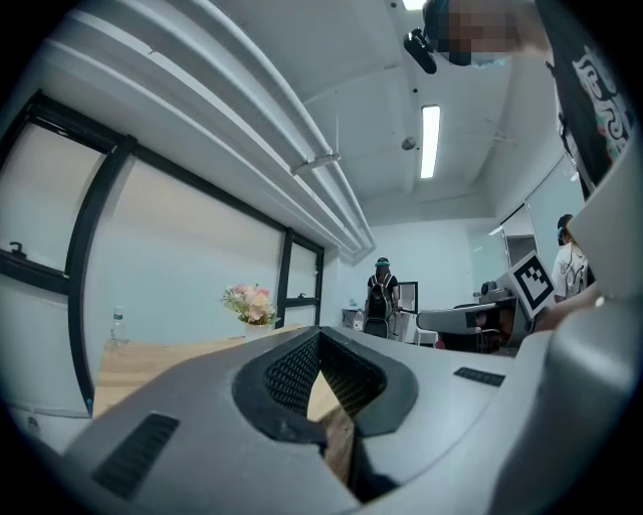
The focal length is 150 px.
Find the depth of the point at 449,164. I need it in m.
2.04m
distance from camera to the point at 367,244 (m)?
2.89m
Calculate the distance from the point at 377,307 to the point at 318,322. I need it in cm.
94cm
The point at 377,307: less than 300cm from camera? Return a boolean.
true
